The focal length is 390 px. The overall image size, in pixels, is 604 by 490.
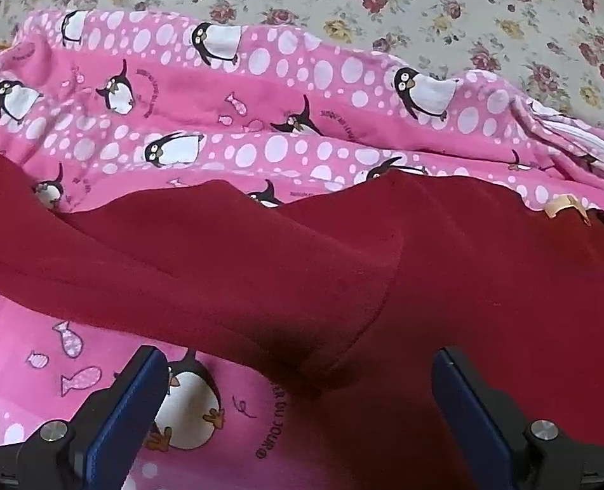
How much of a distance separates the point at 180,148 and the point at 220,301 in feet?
0.689

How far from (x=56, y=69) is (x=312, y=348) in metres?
0.404

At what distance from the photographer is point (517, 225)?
236 millimetres

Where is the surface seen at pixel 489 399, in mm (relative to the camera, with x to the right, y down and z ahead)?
(47, 39, 85)

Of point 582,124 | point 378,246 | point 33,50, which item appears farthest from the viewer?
point 33,50

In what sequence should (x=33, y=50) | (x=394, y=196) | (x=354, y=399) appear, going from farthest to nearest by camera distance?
(x=33, y=50), (x=394, y=196), (x=354, y=399)

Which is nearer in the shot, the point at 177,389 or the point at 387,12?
the point at 177,389

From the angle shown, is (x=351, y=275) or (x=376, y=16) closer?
(x=351, y=275)

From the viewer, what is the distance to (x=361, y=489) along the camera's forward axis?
11.7 cm

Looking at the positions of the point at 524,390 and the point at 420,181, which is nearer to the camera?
the point at 524,390

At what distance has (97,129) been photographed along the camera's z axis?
1.034 feet

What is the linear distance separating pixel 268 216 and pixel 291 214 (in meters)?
0.040

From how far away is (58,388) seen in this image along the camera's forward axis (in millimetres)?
141

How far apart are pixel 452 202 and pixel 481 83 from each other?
0.120 m

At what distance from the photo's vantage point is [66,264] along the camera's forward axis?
0.169m

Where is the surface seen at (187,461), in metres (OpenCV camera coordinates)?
(-0.042, 0.080, 0.125)

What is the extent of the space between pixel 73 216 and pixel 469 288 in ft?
0.791

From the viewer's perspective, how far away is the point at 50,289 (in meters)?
0.168

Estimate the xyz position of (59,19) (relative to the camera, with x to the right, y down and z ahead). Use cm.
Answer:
(-28.2, -26.3, 33.5)

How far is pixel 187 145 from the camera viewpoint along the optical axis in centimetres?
32.2

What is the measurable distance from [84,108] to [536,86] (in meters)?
0.431

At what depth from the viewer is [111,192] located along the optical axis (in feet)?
0.887

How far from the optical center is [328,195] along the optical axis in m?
0.251
